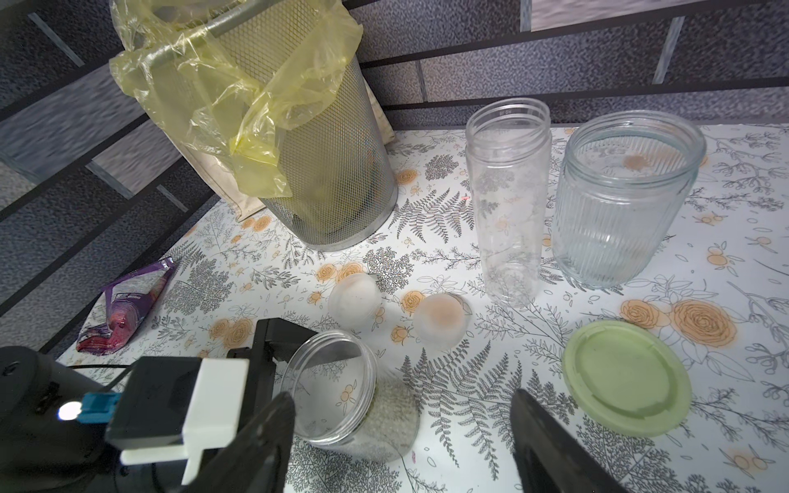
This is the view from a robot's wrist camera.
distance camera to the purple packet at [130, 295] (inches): 18.1
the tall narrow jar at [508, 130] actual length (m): 0.186
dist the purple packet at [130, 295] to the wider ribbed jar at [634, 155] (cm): 68.7
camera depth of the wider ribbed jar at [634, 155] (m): 0.207
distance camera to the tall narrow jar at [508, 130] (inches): 7.4
